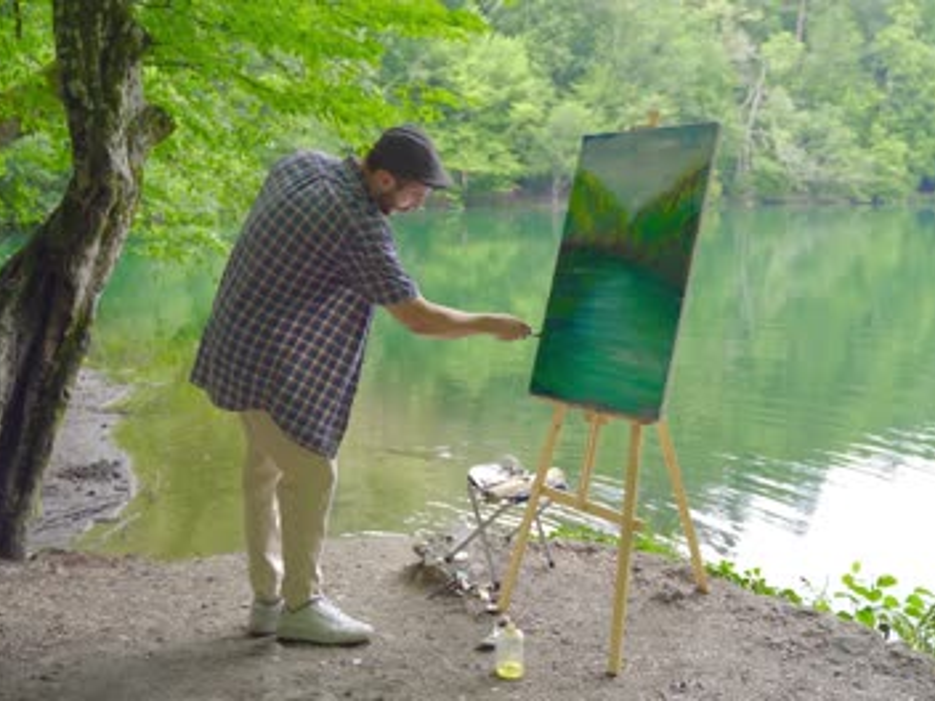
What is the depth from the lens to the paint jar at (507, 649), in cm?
371.3
